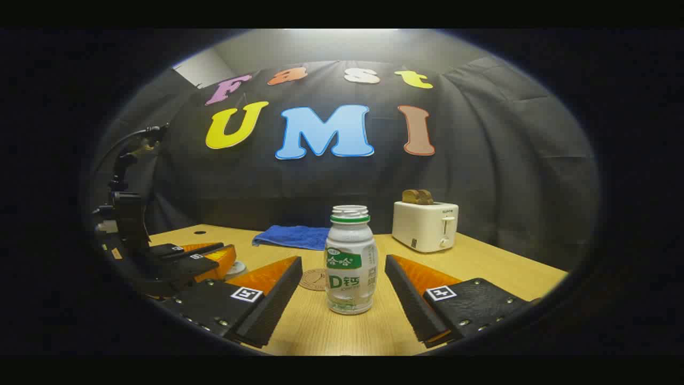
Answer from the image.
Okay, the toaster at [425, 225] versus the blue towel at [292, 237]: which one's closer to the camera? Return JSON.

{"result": "toaster"}

